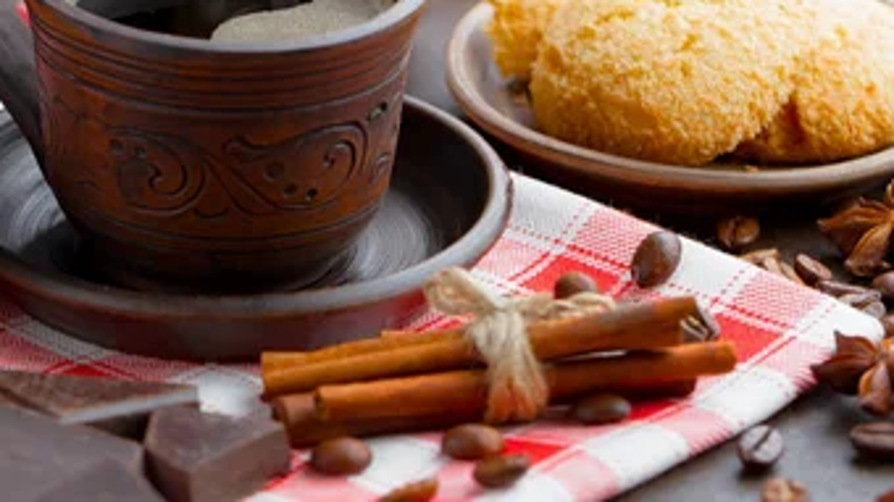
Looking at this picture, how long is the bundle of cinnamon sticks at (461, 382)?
9.8 cm.

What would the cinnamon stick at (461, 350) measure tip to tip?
9.1 cm.

